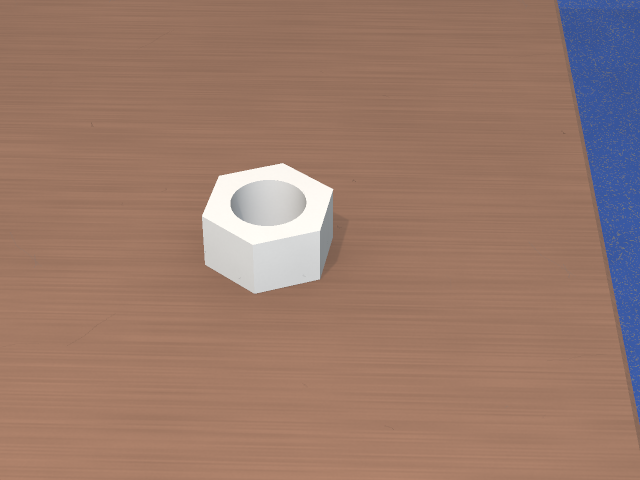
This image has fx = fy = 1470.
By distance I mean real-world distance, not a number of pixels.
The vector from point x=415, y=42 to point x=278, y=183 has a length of thirteen centimetres.
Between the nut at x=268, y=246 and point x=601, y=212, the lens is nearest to the nut at x=268, y=246.
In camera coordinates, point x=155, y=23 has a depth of sixty centimetres.
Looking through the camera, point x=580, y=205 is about fifty-one centimetres away.
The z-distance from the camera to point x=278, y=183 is forty-eight centimetres.
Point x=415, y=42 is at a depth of fifty-nine centimetres.
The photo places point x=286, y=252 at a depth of forty-six centimetres.
